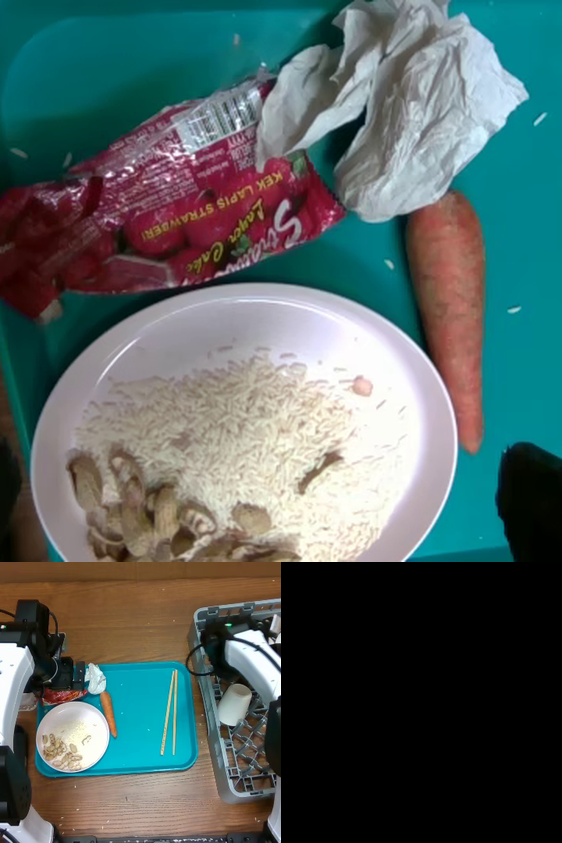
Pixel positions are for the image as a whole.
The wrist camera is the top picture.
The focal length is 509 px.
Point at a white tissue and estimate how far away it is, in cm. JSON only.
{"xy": [406, 94], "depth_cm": 14.4}
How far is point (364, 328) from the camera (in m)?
0.211
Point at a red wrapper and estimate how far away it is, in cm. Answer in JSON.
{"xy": [149, 219], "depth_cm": 18.2}
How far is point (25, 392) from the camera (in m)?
0.208
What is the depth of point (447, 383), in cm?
22.1
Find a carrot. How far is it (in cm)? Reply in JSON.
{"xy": [450, 312], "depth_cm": 20.2}
